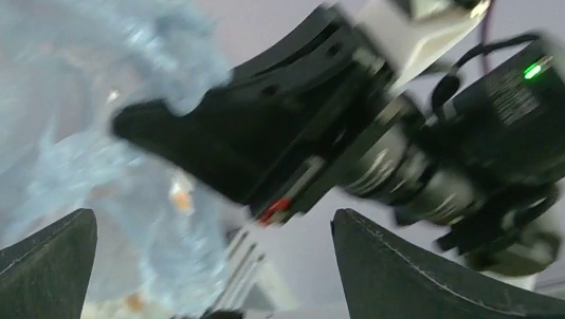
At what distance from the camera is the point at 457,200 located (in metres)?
0.269

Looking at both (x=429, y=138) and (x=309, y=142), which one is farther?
(x=429, y=138)

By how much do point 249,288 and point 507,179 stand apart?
68.5cm

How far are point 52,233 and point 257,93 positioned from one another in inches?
4.74

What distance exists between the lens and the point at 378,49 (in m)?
0.212

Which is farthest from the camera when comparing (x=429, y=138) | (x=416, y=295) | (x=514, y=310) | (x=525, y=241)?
(x=525, y=241)

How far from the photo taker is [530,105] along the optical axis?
0.225m

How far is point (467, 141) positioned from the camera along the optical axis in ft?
0.802

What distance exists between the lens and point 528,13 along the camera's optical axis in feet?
2.127

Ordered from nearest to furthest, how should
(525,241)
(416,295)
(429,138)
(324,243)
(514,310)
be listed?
(514,310)
(416,295)
(429,138)
(525,241)
(324,243)

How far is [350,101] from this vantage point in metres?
0.208

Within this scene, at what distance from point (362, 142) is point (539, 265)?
0.562 ft

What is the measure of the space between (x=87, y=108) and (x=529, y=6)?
633 millimetres

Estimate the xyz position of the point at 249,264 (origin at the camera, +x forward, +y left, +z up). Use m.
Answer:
(0.899, 0.069, -0.208)

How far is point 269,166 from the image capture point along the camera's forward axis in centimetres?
22.8

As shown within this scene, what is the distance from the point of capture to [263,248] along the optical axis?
0.949 m

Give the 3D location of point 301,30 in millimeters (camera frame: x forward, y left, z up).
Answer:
(226, -8, 64)

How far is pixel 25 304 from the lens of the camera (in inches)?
3.49

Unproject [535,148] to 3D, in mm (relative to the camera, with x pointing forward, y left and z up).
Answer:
(231, -118, 5)

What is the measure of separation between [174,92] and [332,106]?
0.235 feet

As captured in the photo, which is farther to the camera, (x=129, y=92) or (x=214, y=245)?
(x=214, y=245)

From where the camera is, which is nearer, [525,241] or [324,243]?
[525,241]

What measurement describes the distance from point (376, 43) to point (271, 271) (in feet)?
2.591
